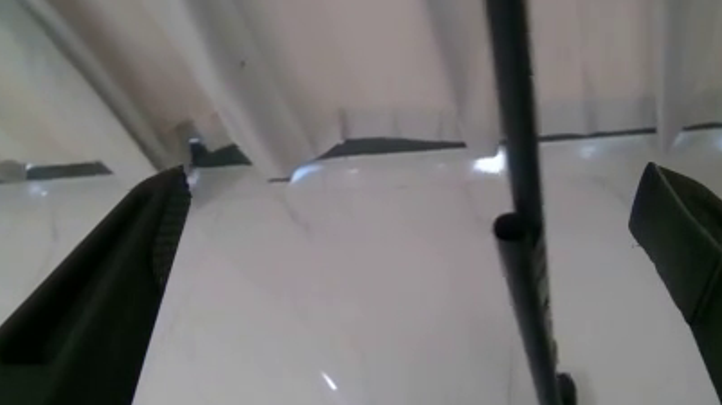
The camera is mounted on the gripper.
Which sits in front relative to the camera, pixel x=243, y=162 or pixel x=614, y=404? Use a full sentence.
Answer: Of pixel x=243, y=162 and pixel x=614, y=404, the lower depth value goes to pixel x=614, y=404.
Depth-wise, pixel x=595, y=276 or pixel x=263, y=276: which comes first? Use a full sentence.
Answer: Depth-wise, of pixel x=595, y=276 and pixel x=263, y=276, the nearer is pixel x=595, y=276.
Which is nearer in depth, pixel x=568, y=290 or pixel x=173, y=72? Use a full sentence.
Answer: Of the two, pixel x=568, y=290 and pixel x=173, y=72, the one nearest the camera is pixel x=568, y=290.
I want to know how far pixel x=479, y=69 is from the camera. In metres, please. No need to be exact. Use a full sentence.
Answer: Pixel x=479, y=69 is at a depth of 1.3 m.
